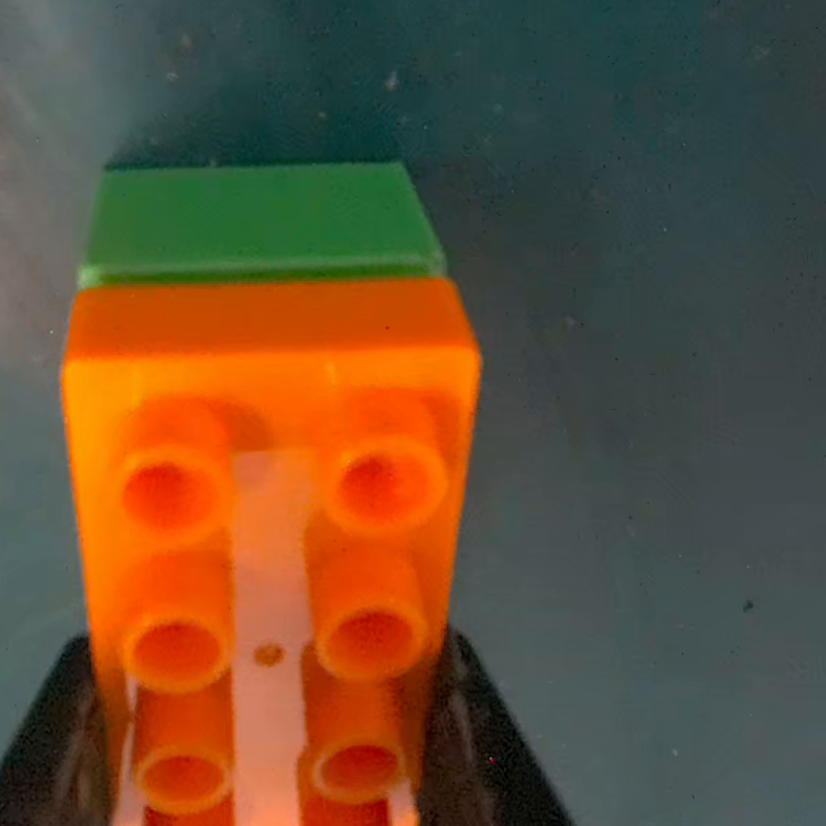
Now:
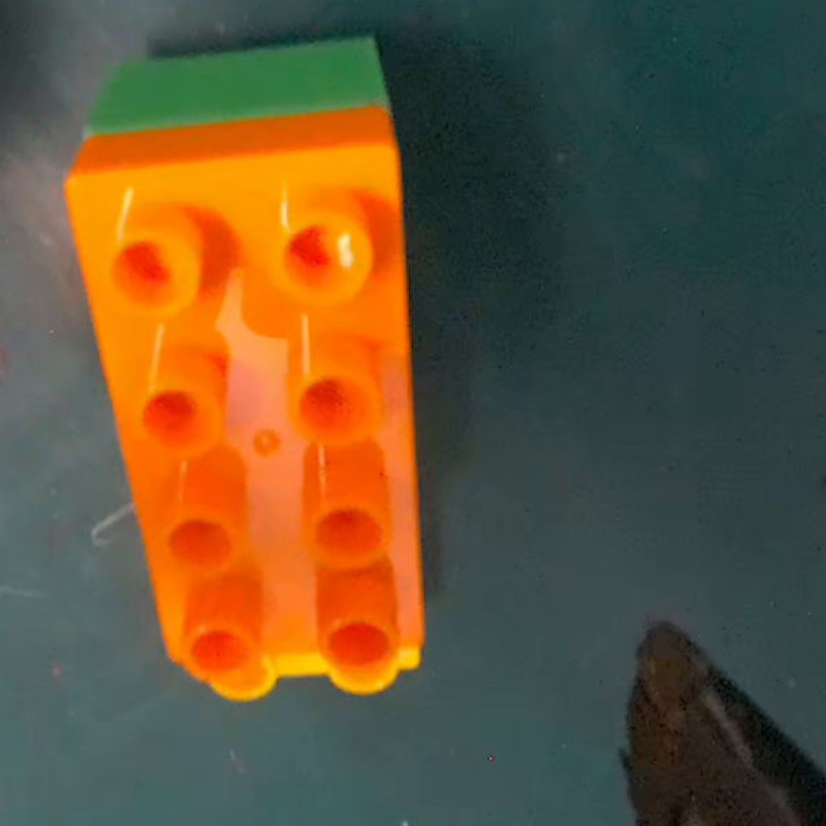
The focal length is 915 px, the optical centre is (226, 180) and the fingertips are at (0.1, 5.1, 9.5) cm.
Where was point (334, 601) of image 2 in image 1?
out of view
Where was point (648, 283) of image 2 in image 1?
[635, 437]
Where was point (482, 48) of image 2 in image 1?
[516, 207]
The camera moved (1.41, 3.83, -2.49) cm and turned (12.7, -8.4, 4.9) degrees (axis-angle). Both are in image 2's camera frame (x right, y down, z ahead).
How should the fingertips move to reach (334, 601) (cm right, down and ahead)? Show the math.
Same point in image 1: out of view, so can't triangulate
Depth by eye ≈ 10.6 cm
Right of the camera ≈ 1.3 cm
Down from the camera ≈ 4.5 cm
Offset = (right, down, depth) - fingertips = (1.3, 4.5, 10.6) - (0.1, 5.1, 9.5) = (1.2, -0.6, 1.1) cm
Between the fingers? maybe
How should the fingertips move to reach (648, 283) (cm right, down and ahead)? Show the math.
Same point in image 1: (635, 437)
Lens distortion: small
With the camera's turn undone = (635, 437) rotated by (-12.7, 8.4, -4.9) degrees = (894, 659)
Shift in y = 659 - 283 = 376 px
Pixels from centre = 659 - 180 = 479 px
Depth = (focal length × move down - pixels from centre × move ahead) / shift = (915 × 3.83 - 479 × (-2.49)) / 376 = (3504.45 - (-1192.71)) / 376 = 4697.16 / 376 = 12.5 cm
Right of the camera = (x - centre x) × depth / focal length = (648 - 226) × 12.5 / 915 = 5.8 cm
Down from the camera = (y - centre y) × depth / focal length = (283 - 180) × 12.5 / 915 = 1.4 cm
Offset = (right, down, depth) - fingertips = (5.8, 1.4, 12.5) - (0.1, 5.1, 9.5) = (5.7, -3.7, 3.0) cm
Between the fingers? no
